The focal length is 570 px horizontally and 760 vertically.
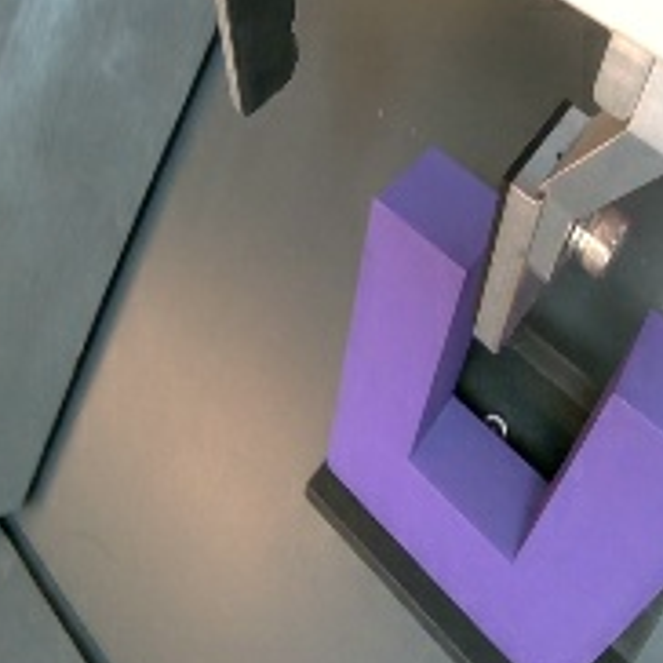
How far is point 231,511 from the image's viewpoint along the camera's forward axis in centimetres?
27.8

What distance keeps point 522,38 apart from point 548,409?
4.48 inches

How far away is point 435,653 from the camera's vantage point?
0.236 m

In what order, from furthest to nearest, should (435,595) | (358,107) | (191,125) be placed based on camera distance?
(191,125), (358,107), (435,595)

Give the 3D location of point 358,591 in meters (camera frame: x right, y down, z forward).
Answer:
(0.012, 0.085, 0.250)

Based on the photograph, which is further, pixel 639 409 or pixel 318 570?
pixel 318 570

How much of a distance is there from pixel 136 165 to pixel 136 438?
10.7 centimetres

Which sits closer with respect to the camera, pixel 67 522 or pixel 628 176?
pixel 628 176

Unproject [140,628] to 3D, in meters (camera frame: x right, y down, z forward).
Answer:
(-0.098, 0.115, 0.297)

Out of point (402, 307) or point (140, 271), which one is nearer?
point (402, 307)

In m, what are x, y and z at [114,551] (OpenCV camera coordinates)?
(-0.115, 0.088, 0.305)

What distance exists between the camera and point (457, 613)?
0.202 metres

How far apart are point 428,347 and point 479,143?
0.334 ft

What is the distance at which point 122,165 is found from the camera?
288mm

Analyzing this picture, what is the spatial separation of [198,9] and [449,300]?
0.197 meters

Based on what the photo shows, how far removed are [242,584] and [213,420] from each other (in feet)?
0.197

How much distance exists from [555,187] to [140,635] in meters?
0.277

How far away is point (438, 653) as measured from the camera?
0.773 ft

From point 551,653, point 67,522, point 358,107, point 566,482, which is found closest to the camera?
point 566,482

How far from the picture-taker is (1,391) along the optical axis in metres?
0.304

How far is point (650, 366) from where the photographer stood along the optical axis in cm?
13.4

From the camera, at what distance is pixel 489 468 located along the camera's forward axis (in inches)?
7.56

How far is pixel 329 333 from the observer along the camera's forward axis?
0.259m
